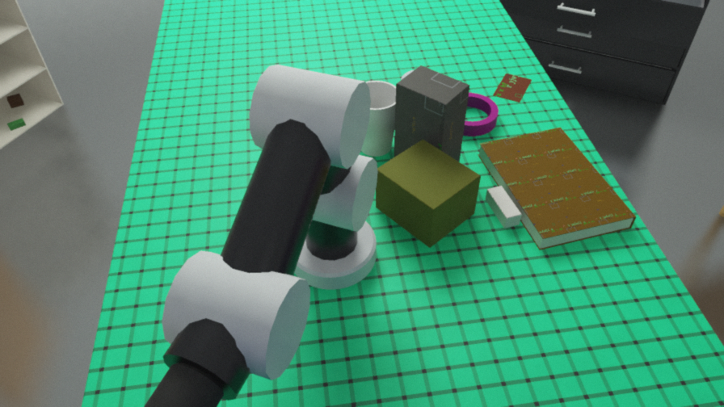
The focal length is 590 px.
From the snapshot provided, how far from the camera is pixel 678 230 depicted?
185.7 cm

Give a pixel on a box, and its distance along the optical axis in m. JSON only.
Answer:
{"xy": [427, 192], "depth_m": 0.840}

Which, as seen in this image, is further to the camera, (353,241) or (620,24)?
(620,24)

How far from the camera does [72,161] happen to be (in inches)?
84.14

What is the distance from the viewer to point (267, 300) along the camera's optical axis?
1.693ft

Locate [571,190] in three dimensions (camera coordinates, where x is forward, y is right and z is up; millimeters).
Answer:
(919, 326, 21)

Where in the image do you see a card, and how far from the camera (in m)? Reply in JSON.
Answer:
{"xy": [512, 87], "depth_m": 1.160}

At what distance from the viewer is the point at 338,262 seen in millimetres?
813

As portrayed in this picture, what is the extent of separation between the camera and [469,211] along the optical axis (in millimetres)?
904

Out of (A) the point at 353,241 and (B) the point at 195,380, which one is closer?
(B) the point at 195,380

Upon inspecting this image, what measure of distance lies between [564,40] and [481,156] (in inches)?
60.67

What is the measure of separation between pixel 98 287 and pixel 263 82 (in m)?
1.35

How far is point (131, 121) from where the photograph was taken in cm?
229.8

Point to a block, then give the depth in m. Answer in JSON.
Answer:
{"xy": [503, 207], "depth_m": 0.898}

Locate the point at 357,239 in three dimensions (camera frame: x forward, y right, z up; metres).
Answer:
(0.833, -0.006, -0.051)

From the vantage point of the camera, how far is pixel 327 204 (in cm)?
72.0

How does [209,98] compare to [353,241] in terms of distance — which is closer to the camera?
[353,241]

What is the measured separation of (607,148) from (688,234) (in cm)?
43.7

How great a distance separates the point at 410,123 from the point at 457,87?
94 mm

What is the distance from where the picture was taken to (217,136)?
3.499ft

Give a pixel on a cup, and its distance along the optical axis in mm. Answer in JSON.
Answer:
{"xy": [380, 119], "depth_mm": 954}
